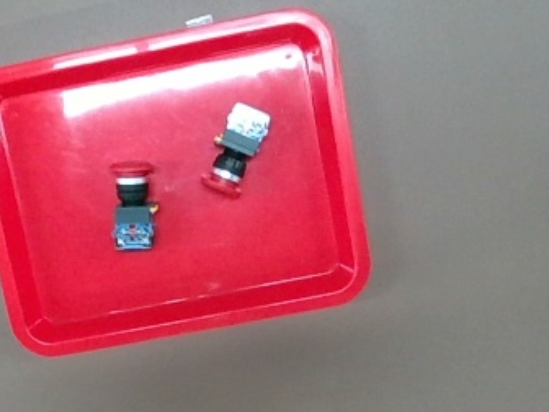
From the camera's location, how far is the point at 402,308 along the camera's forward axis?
63.3 cm

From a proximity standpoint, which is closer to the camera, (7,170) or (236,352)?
(7,170)

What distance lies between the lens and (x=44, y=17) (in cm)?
56.4

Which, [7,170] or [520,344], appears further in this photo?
[520,344]

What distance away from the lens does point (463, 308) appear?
2.099 feet

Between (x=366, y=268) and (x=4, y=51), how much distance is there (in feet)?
1.282

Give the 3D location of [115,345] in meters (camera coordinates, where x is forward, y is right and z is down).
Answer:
(0.586, -0.152, 0.133)

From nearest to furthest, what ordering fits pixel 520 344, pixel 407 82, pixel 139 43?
pixel 139 43
pixel 407 82
pixel 520 344

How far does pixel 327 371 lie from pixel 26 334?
296 millimetres

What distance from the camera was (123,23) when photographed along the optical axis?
0.572 m

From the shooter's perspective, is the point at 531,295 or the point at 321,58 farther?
the point at 531,295

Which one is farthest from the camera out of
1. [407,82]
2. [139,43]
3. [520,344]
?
[520,344]

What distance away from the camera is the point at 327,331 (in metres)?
0.629

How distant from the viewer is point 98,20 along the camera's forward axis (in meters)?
0.569

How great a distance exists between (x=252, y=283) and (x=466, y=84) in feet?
0.886

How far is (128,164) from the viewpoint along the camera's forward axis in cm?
58.7

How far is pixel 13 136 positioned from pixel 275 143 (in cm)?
24.5

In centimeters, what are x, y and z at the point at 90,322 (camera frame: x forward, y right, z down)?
(59.8, -18.0, 11.4)

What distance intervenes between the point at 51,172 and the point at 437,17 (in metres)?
0.381

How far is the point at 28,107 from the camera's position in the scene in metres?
0.570

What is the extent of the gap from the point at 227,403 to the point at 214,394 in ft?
0.052

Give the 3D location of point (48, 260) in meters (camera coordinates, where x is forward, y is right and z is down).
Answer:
(0.590, -0.219, 0.053)

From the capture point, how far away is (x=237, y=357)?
0.623m
